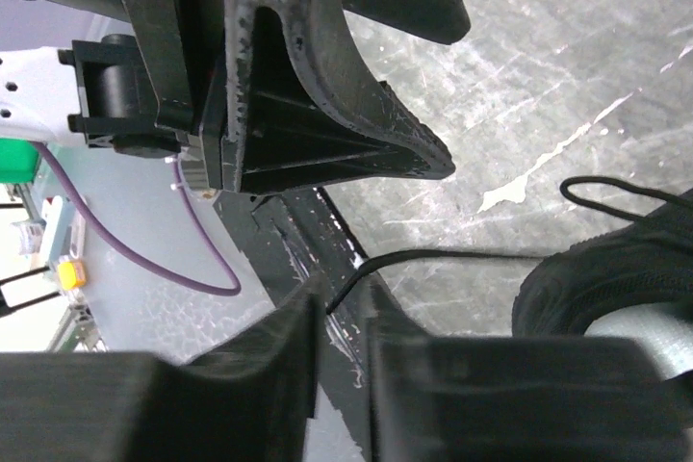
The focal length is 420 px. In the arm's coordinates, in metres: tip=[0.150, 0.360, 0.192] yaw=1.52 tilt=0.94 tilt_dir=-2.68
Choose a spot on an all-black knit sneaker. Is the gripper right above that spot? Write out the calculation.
All-black knit sneaker: pixel (683, 257)
Spot straight below the gripper: (496, 234)
Gap right in the picture ≈ 0.103 m
Gap up in the picture ≈ 0.004 m
Picture right, in the arm's axes = (cos(yaw), sin(yaw)) = (cos(1.52), sin(1.52)) = (0.051, 0.999)
Picture up, in the arm's axes = (-sin(yaw), cos(yaw)) = (-0.999, 0.051)
Move = gap right × picture right + gap up × picture up = 0.103 × (0.051, 0.999) + 0.004 × (-0.999, 0.051) = (0.001, 0.103) m
Target = tip + move = (0.150, 0.360) + (0.001, 0.103) = (0.151, 0.463) m
Distance to move = √(0.001² + 0.103²) = 0.103 m
Lined up (within 0.02 m)? 0.103 ≥ 0.02, so no
